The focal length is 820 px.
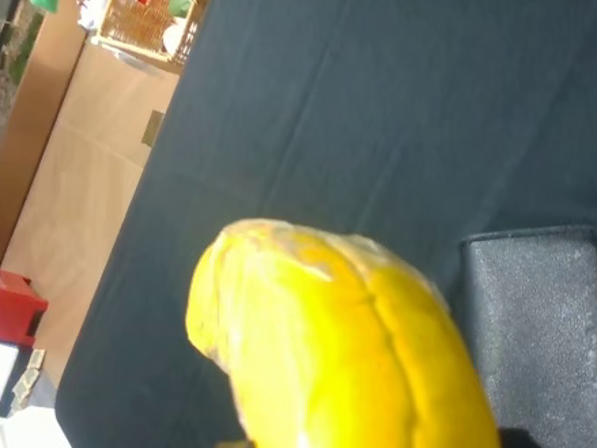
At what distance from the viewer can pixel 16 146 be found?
3.67 m

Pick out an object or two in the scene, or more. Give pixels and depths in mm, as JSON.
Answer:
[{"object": "banana", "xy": [371, 411], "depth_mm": 89}]

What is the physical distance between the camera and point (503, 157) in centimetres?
38.0

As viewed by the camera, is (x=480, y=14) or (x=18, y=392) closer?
(x=480, y=14)

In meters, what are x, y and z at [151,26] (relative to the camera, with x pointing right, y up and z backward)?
(-0.263, 0.354, -1.521)

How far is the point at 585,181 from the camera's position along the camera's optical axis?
338mm

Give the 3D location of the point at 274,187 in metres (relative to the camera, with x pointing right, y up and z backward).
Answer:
(-0.016, 0.024, -0.549)

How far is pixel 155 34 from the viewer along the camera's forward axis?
4.940 feet

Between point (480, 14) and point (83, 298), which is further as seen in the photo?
point (83, 298)

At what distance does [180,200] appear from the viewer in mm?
669

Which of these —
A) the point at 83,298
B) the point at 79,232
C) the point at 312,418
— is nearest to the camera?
the point at 312,418

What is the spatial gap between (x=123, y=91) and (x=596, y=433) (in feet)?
9.68

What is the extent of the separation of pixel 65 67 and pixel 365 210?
3.52 m

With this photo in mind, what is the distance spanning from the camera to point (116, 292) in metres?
0.72

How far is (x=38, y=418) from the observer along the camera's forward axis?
1.51 metres

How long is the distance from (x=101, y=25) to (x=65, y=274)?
152.9 centimetres

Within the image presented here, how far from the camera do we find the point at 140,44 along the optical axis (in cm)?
153.1

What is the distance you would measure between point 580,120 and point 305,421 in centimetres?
29.4
